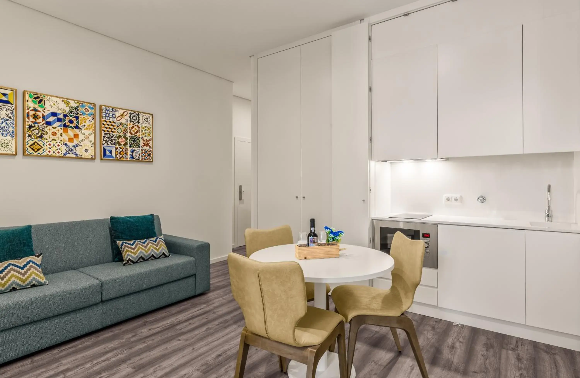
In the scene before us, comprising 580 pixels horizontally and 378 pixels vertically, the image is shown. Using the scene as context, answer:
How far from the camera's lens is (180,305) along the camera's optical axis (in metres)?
3.40

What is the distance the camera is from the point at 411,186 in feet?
11.8

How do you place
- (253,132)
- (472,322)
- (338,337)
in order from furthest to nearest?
(253,132) → (472,322) → (338,337)

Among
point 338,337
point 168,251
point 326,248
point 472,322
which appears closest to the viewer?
point 338,337

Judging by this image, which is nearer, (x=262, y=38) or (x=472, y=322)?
(x=472, y=322)

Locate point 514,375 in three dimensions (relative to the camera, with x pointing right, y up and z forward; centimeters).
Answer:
(149, -124, 212)

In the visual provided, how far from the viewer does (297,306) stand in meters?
1.54

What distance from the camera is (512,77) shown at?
273cm

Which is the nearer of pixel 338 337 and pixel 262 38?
pixel 338 337

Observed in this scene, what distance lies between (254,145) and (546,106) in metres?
3.18

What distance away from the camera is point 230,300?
11.6 ft

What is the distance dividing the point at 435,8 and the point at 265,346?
10.9ft

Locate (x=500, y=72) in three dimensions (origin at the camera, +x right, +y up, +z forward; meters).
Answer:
(1.83, 1.02, 2.78)

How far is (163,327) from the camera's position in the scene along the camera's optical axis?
288 cm

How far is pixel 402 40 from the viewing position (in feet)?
10.8

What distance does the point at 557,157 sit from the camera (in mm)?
2820

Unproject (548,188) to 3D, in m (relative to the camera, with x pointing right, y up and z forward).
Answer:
(2.28, 0.00, 2.81)

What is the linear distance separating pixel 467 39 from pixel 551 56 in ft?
2.17

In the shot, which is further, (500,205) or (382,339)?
(500,205)

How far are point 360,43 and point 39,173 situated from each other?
359 cm

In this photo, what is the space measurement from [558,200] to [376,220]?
1581 mm

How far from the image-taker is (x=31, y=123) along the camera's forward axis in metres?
3.12

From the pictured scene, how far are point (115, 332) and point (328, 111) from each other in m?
3.08
